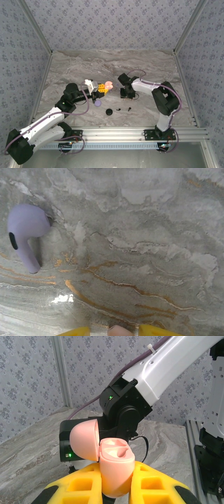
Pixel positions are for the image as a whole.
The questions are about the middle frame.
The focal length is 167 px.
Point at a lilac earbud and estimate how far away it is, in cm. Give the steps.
Pixel: (26, 238)
Edge pixels: (20, 258), (33, 205)
Size in pixels = √((33 - 20)² + (258 - 205)²) = 55 px
Actual size ≈ 2.5 cm
Depth = focal length · actual size / size in pixels = 167 · 2.5 / 55 = 7.6 cm
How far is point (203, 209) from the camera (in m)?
0.070
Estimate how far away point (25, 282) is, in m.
0.093
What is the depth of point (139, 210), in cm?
7.3
